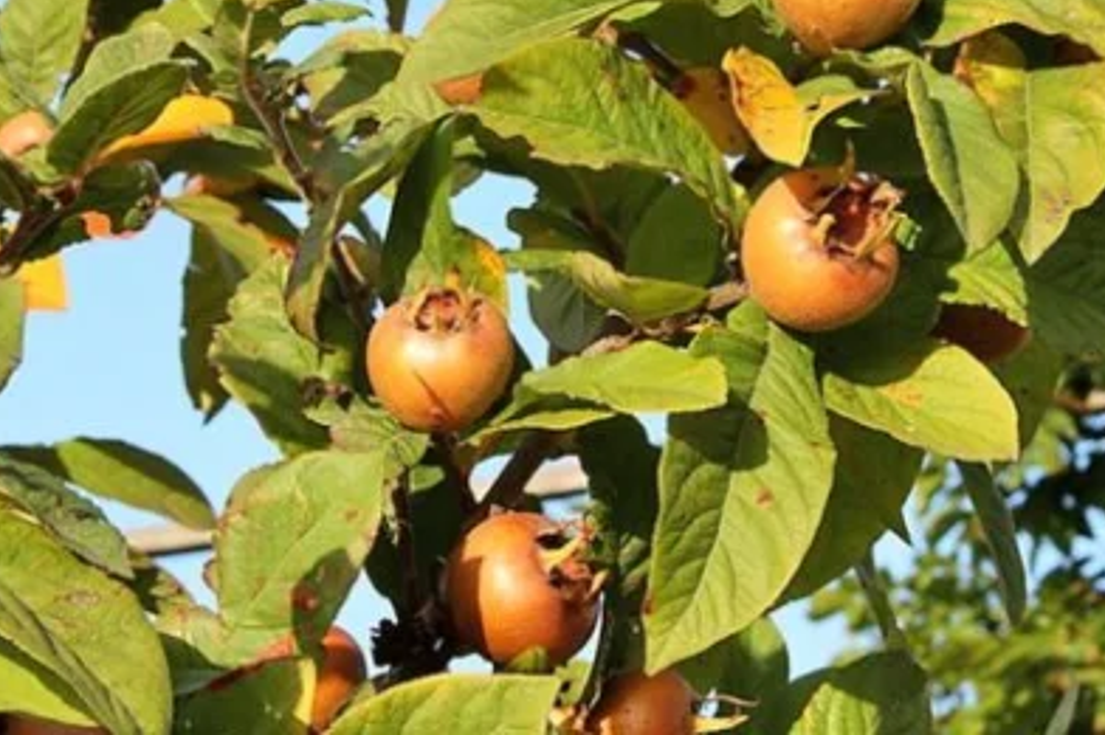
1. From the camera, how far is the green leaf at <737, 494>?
roughly 1.032m
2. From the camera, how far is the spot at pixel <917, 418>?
roughly 1.052m
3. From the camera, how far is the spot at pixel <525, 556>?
roughly 1.070m
